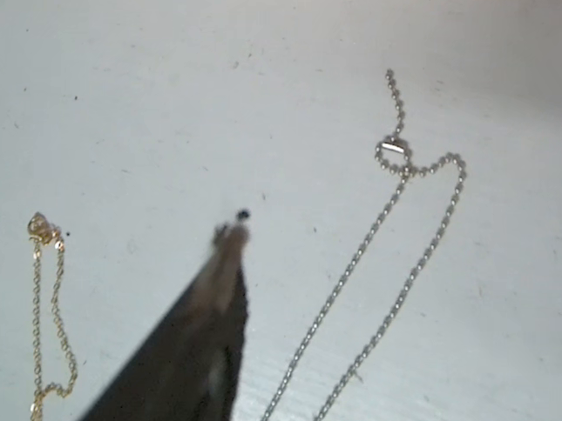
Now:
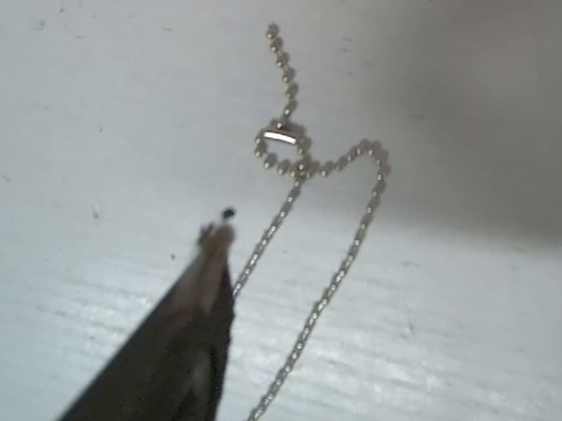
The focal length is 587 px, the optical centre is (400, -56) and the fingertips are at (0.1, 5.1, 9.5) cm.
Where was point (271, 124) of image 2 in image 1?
[386, 138]
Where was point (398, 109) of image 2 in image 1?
[474, 131]
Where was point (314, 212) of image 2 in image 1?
[413, 202]
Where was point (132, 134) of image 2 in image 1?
[290, 141]
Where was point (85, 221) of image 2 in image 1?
[255, 201]
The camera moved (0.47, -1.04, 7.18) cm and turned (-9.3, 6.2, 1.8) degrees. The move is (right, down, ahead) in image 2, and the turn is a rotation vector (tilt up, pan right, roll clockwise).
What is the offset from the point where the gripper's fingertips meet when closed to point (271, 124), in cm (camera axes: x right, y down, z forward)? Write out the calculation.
Match in image 1: (386, 138)
Lens distortion: small, but non-square pixels can throw off triangulation
Depth by eye ≈ 14.3 cm
Right of the camera ≈ -3.1 cm
Down from the camera ≈ 4.1 cm
From the fingertips = (right, down, depth) − fingertips = (-3.1, 4.1, 14.3) − (0.1, 5.1, 9.5) = (-3.2, -1.0, 4.8) cm
Between the fingers? no
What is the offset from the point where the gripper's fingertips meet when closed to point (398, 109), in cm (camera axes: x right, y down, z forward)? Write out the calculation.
Match in image 1: (474, 131)
Lens distortion: small, but non-square pixels can throw off triangulation
Depth by eye ≈ 14.0 cm
Right of the camera ≈ -0.1 cm
Down from the camera ≈ 3.7 cm
From the fingertips = (right, down, depth) − fingertips = (-0.1, 3.7, 14.0) − (0.1, 5.1, 9.5) = (-0.2, -1.4, 4.5) cm
Between the fingers? no
